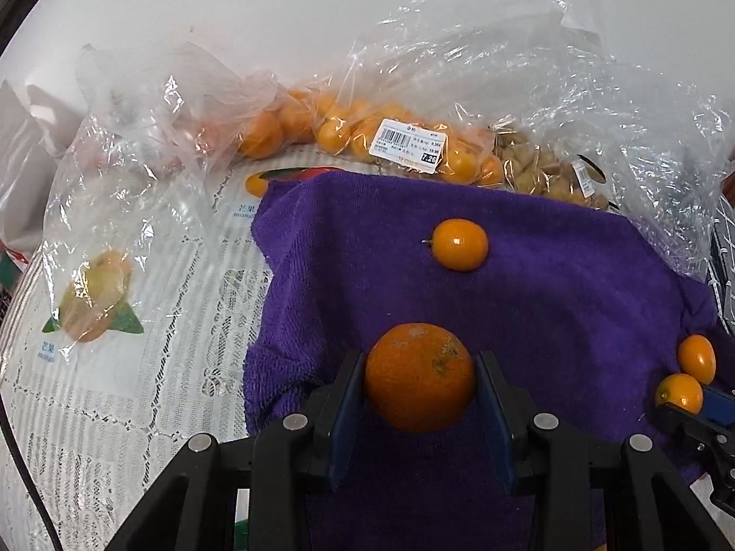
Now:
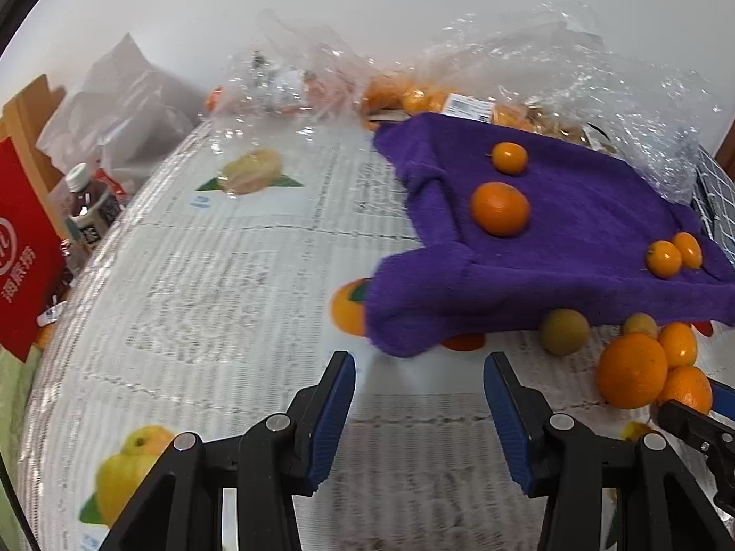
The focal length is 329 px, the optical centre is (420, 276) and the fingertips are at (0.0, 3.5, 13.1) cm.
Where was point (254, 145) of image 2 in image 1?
[104, 246]
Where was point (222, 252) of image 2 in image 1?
[68, 449]
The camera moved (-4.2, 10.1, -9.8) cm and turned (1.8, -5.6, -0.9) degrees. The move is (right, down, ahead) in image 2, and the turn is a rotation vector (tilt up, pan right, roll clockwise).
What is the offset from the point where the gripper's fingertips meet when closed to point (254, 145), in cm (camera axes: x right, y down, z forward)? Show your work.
Match in image 1: (104, 246)
Lens distortion: too large to triangulate
Estimated depth ≈ 23.8 cm
Right of the camera ≈ -14.1 cm
Down from the camera ≈ -11.2 cm
From the fingertips = (right, down, depth) - fingertips = (-14.1, -11.2, 23.8) - (0.0, 3.5, 13.1) = (-14.1, -14.7, 10.7) cm
Is that point where the fingertips would close? no
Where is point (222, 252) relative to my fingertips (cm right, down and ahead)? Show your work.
Match in image 1: (68, 449)
Lens distortion: too large to triangulate
Estimated depth ≈ 17.9 cm
Right of the camera ≈ -12.4 cm
Down from the camera ≈ -1.6 cm
From the fingertips = (right, down, depth) - fingertips = (-12.4, -1.6, 17.9) - (0.0, 3.5, 13.1) = (-12.4, -5.1, 4.8) cm
Is that point where the fingertips would close? no
